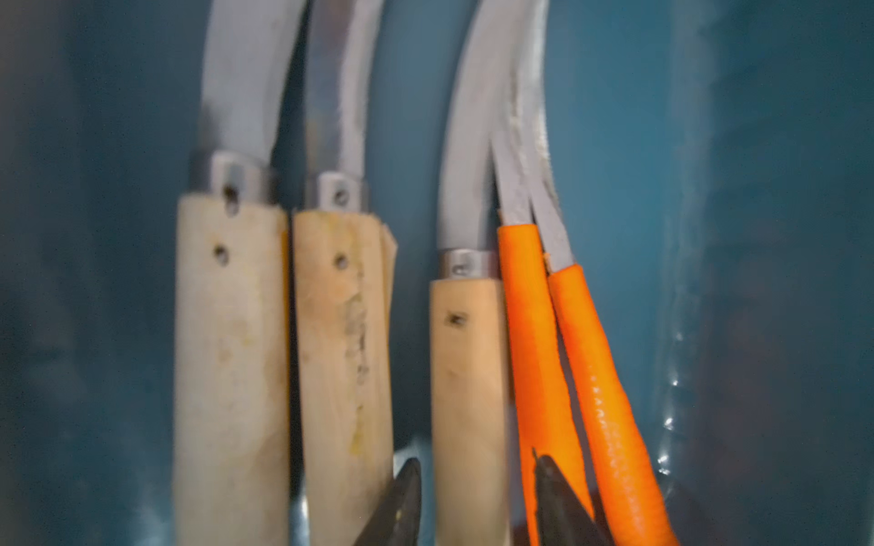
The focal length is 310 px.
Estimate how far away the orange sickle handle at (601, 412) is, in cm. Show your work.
Real size ≈ 1.9 cm
Edge pixels: (583, 419), (629, 403)
Size in the image = √((629 − 583)² + (419 − 403)²) = 49 px
Distance = focal length × real size ÷ size in the image = 310 × 1.9 ÷ 49 = 12.0 cm
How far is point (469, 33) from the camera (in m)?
0.098
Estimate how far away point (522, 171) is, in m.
0.110
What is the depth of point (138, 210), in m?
0.075
